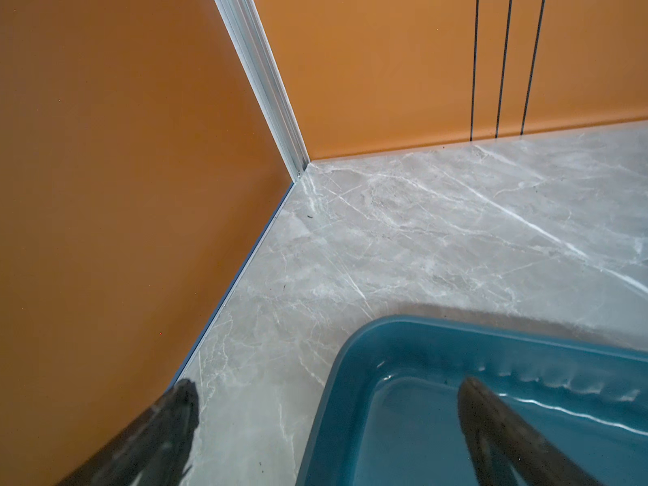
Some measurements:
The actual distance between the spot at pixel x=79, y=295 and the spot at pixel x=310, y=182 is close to 35.9 cm.
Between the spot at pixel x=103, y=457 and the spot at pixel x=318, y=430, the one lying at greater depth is the spot at pixel x=318, y=430.
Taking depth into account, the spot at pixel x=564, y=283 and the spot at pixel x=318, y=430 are 24.8 cm apart.
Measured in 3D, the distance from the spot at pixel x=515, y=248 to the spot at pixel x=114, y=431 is 45.8 cm.
